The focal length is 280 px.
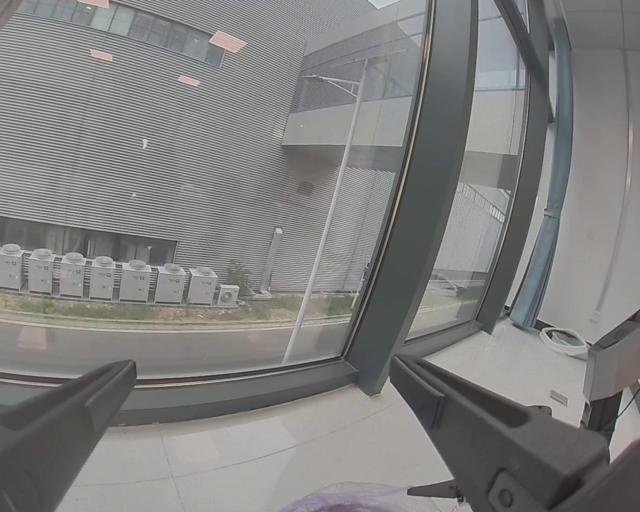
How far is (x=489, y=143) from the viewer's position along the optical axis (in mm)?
1282

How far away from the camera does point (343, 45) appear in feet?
1.990

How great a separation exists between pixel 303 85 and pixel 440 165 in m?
0.453

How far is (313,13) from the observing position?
0.526 metres

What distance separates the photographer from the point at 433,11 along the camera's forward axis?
0.743m

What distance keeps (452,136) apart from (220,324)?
81.8 cm

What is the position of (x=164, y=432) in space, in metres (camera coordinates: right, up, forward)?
(-0.305, -0.389, 0.470)

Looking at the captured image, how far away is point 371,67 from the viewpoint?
68.1 centimetres

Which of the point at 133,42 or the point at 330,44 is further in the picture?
the point at 330,44

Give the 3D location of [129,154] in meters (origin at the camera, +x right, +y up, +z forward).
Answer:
(-0.338, 0.181, 0.394)

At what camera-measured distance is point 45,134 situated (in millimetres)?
283

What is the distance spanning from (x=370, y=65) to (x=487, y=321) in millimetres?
1946

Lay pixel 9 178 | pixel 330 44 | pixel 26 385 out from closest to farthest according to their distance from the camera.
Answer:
pixel 9 178
pixel 26 385
pixel 330 44

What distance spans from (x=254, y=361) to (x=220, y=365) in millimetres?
100

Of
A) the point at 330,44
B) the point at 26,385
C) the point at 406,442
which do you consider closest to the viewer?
the point at 26,385

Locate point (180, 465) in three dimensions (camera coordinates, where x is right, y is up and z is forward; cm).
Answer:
(-24.4, -42.0, 42.0)

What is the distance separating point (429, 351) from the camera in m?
1.316

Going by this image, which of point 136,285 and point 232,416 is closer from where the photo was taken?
point 136,285

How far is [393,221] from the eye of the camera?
0.860 m

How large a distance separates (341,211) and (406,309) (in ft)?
1.138

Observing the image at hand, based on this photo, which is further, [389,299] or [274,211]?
[389,299]

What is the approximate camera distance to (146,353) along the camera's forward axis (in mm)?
527

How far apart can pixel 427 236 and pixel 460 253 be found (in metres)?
0.707
